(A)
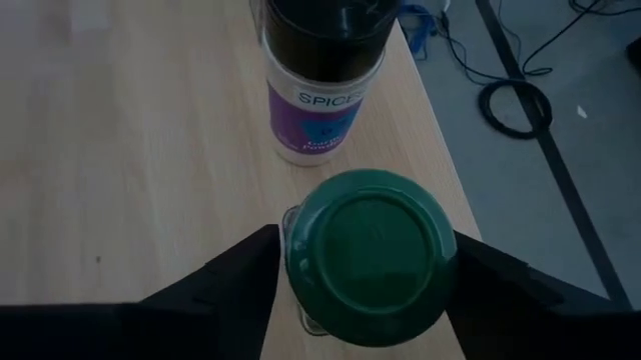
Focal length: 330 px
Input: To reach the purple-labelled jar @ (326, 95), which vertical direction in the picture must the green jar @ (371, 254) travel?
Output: up
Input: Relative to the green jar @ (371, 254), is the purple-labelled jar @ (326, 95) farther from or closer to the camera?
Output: farther
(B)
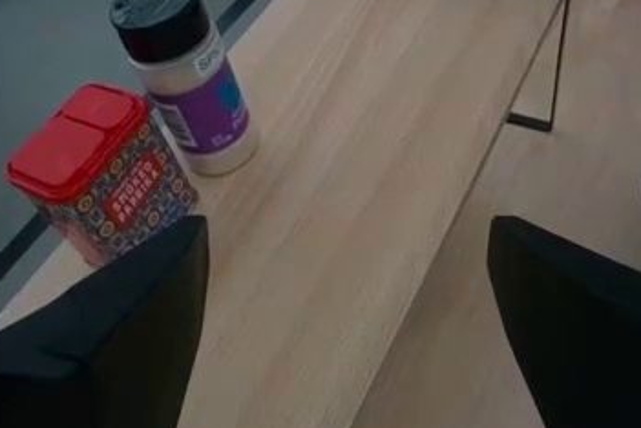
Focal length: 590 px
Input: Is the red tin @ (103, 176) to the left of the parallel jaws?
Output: yes
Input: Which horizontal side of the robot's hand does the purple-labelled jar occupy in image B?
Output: left
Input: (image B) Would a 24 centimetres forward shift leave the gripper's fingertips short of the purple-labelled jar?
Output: no
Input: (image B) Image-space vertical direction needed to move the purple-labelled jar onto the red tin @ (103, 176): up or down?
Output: down
